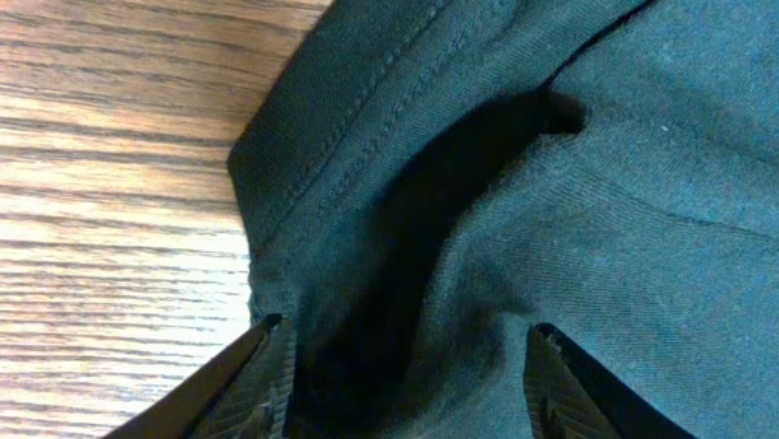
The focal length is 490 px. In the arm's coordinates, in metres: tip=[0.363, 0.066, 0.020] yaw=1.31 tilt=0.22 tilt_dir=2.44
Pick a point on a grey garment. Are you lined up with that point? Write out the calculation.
Grey garment: pixel (678, 232)
Where the gripper would land: (399, 281)
Error right in the picture: about 0.072 m
Error up in the picture: about 0.009 m
Picture right, in the arm's axes = (cos(yaw), sin(yaw)) = (cos(1.31), sin(1.31)) = (0.258, 0.966)
Picture up, in the arm's axes = (-sin(yaw), cos(yaw)) = (-0.966, 0.258)
Move = error right * picture right + error up * picture up = 0.072 * (0.258, 0.966) + 0.009 * (-0.966, 0.258) = (0.010, 0.072) m
Target = tip + move = (0.363, 0.066) + (0.010, 0.072) = (0.373, 0.138) m
Length of the move = sqrt(0.010^2 + 0.072^2) = 0.073 m
Lined up (within 0.02 m)? 0.073 >= 0.02, so no
